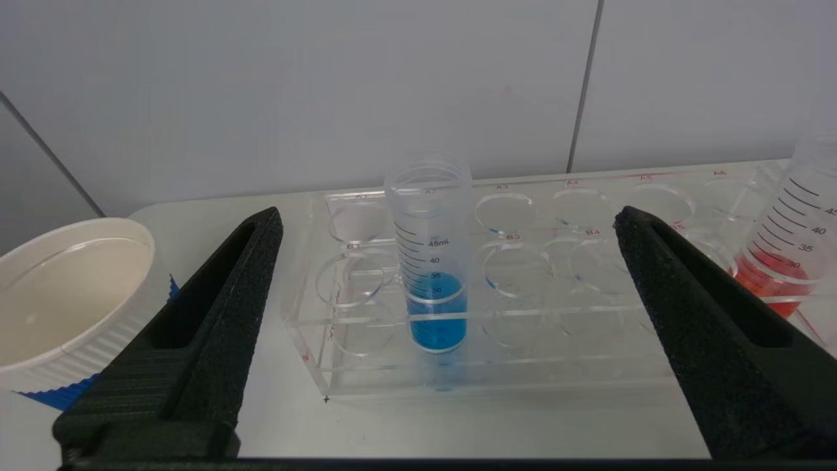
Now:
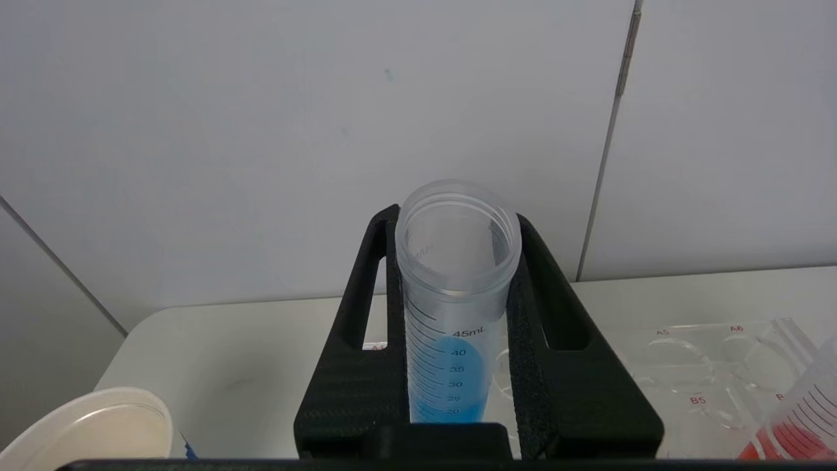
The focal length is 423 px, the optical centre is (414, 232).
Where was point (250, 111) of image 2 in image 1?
out of view
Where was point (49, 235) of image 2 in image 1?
[35, 116]
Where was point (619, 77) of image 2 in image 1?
out of view
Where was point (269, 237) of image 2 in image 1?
[259, 120]
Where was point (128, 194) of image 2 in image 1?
[115, 67]
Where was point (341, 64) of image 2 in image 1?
out of view
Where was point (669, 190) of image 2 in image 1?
[658, 73]
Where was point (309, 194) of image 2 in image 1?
[299, 69]
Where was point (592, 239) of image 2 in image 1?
[580, 129]
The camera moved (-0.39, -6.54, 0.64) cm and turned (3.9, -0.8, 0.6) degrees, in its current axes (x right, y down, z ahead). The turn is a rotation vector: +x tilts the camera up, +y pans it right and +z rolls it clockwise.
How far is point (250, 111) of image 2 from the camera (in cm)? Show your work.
In image 1: out of view, so can't triangulate
Depth by eye ≈ 25.3 cm
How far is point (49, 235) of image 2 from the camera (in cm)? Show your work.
In image 1: (35, 116)
Lens distortion: small
With the camera's turn undone = (35, 116) rotated by (-3.9, 0.8, -0.6) degrees = (50, 151)
Disparity in y = 151 - 235 = -84 px
Pixels from centre = 151 - 232 = -81 px
Depth = (focal length * move down - pixels from centre * move ahead) / disparity = (423 * (-6.54) - (-81) * 0.64) / (-84) = (-2766.42 - (-51.84)) / (-84) = -2714.58 / (-84) = 32.3 cm
